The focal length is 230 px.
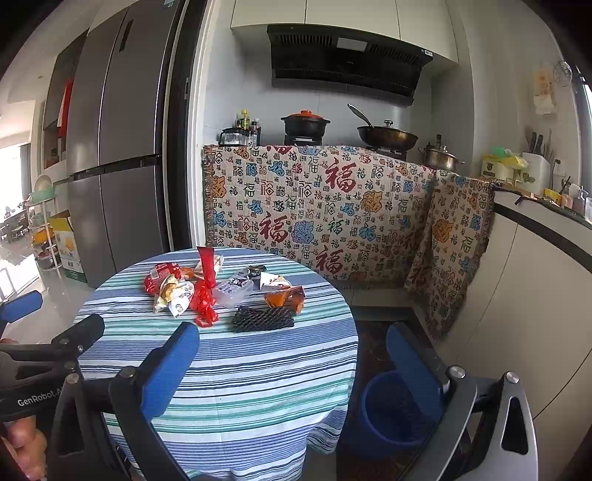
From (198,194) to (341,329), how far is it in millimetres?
744

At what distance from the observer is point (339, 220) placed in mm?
892

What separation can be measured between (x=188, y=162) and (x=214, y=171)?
11.3 cm

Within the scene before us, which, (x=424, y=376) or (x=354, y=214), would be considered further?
(x=354, y=214)

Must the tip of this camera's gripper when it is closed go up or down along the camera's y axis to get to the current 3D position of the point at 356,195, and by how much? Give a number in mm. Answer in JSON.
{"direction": "up", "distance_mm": 269}

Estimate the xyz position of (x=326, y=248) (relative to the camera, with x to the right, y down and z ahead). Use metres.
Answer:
(0.145, -0.027, 0.947)

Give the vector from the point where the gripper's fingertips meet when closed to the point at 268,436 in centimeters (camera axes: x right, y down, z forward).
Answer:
(-3.1, 20.3, 10.2)

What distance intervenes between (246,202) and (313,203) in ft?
0.86

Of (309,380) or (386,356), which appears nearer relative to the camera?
(309,380)

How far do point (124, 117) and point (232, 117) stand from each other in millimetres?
596

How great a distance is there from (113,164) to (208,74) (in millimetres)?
620

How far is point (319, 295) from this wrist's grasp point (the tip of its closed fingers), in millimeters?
436

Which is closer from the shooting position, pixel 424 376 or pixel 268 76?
pixel 424 376

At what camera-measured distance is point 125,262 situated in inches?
39.34

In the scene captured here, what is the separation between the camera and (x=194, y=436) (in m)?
0.21

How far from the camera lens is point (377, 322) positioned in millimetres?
1121

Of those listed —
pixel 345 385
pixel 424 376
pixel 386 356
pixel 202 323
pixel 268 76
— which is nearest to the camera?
pixel 424 376

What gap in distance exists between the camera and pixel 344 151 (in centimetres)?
77.4

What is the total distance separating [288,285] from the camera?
56.3 centimetres

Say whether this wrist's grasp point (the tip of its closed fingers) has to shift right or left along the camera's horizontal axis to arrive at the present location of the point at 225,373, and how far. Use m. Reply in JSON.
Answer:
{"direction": "left", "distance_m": 0.107}

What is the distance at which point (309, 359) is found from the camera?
36.8cm

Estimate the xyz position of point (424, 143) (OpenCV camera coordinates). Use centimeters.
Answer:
(91.1, -76.3, 122.6)

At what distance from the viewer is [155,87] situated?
63.1 cm

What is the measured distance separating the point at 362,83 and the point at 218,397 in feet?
5.10

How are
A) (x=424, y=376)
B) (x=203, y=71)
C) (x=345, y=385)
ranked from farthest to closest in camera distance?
(x=203, y=71), (x=345, y=385), (x=424, y=376)

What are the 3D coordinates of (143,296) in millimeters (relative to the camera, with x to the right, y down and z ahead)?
(-361, 101, 466)

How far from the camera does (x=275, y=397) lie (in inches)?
11.43
